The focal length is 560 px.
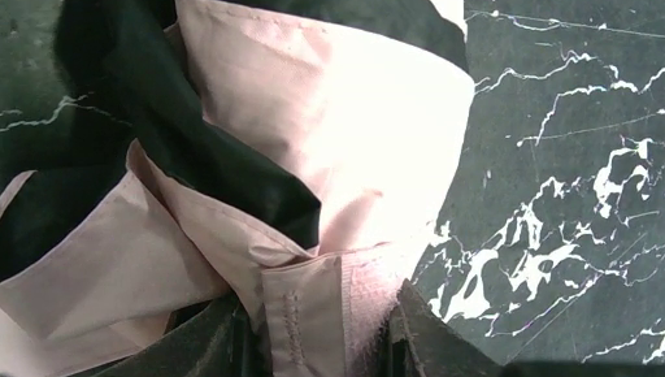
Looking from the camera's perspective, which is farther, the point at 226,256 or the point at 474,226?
the point at 474,226

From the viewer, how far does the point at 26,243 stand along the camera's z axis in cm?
11.7

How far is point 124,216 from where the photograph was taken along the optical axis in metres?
0.11

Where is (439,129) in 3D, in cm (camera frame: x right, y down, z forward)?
(2.0, -1.1, 10.5)

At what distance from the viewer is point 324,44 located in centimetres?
9.2

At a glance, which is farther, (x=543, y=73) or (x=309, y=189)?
(x=543, y=73)

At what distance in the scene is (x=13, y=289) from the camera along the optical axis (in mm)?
115

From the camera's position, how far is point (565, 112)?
0.707 ft

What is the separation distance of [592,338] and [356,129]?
221mm

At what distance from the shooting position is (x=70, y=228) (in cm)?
12.0

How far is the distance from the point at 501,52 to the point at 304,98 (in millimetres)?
120

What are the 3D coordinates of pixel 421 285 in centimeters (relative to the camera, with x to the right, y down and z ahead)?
(3.1, 3.4, 19.5)

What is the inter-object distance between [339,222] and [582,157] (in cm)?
16.3

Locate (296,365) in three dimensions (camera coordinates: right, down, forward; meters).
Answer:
(-0.007, 0.035, 0.109)

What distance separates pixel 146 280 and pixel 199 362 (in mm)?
38

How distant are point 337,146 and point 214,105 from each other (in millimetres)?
22

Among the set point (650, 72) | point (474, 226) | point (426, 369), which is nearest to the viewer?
point (426, 369)

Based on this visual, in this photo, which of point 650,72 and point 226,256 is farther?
point 650,72

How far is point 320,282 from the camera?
102mm

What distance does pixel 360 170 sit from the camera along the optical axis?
0.328ft

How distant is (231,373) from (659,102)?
0.23 meters

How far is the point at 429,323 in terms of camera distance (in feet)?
0.33

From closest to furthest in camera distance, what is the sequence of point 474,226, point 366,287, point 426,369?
point 426,369
point 366,287
point 474,226
